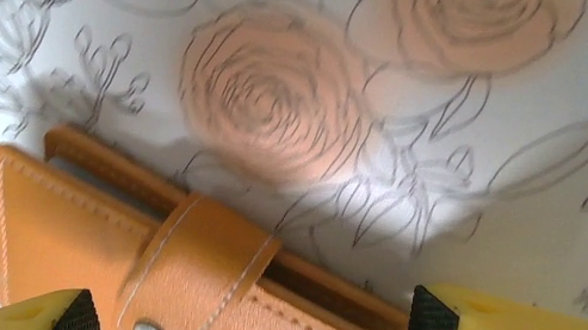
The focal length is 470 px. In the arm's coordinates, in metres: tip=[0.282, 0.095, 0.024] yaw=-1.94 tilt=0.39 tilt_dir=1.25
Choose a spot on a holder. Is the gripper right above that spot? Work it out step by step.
Holder: at (259, 321)
Spot straight below the gripper: (256, 304)
Offset right in the image ≈ 0.001 m
Offset up in the image ≈ -0.004 m
Image right, in the arm's axes = (cos(yaw), sin(yaw)) = (cos(-1.94), sin(-1.94)) = (-0.361, -0.933)
Image up, in the arm's axes = (-sin(yaw), cos(yaw)) = (0.933, -0.361)
Move = offset right · image right + offset up · image up = 0.001 · (-0.361, -0.933) + (-0.004) · (0.933, -0.361) = (-0.004, 0.001) m
Target = tip + move = (0.282, 0.095) + (-0.004, 0.001) = (0.278, 0.096) m
Length of the move = √((-0.004)² + 0.001²) = 0.004 m
Lined up (within 0.02 m)? 0.004 < 0.02, so yes
